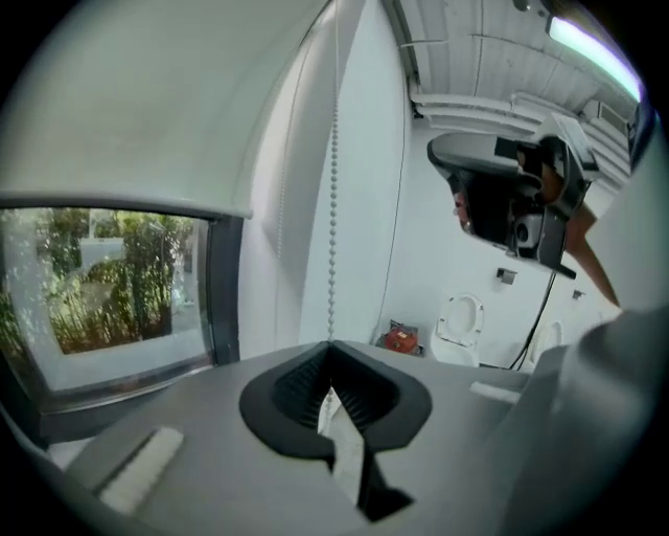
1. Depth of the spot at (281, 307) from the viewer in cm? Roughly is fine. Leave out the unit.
31
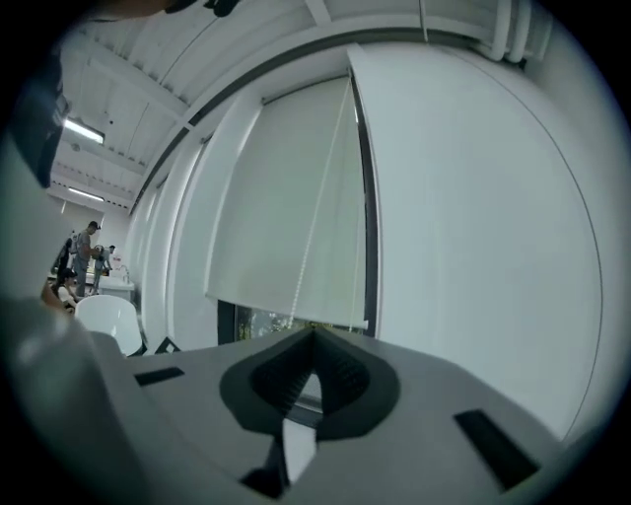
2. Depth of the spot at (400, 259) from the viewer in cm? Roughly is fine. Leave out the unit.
23
